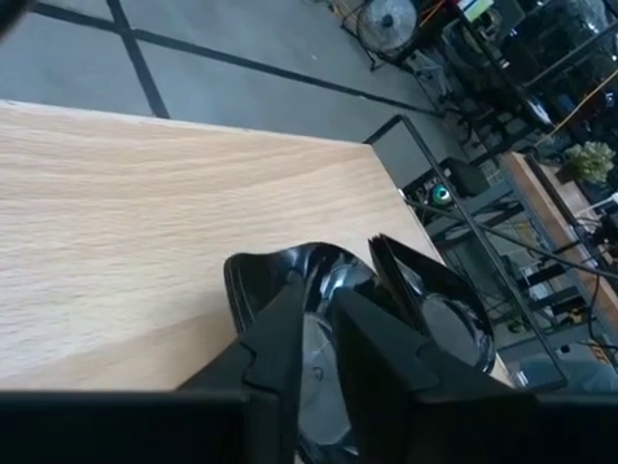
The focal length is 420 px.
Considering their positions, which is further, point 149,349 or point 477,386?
point 149,349

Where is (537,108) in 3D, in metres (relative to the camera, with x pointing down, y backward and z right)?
(-0.995, -3.489, 1.826)

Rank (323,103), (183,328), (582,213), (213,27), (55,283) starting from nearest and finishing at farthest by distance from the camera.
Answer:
1. (55,283)
2. (183,328)
3. (582,213)
4. (213,27)
5. (323,103)

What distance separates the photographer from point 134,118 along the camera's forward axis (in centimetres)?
16.7

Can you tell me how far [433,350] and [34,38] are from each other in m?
1.827

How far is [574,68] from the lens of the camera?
3.434 metres

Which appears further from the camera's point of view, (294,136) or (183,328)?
(294,136)

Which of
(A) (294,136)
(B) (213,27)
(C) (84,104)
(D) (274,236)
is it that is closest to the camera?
(D) (274,236)

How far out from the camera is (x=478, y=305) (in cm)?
24.1

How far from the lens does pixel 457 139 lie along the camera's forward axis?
4.315m

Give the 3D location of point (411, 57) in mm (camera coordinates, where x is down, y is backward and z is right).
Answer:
(-1789, -4388, 1041)

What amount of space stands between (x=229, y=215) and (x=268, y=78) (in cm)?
248.1

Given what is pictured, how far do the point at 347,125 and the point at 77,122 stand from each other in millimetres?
2857

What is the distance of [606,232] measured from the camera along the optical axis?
1.514 metres

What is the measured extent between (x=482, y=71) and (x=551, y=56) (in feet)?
1.694

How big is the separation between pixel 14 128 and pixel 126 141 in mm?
38

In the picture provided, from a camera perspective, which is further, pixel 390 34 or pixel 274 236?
pixel 390 34

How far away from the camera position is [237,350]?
2.75 inches

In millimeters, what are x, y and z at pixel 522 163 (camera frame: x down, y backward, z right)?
(-262, -1667, 819)

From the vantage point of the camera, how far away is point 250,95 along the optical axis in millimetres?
2247

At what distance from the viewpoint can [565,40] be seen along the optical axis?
345.5cm

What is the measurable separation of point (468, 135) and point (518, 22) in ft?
3.450

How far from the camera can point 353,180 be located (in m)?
0.273
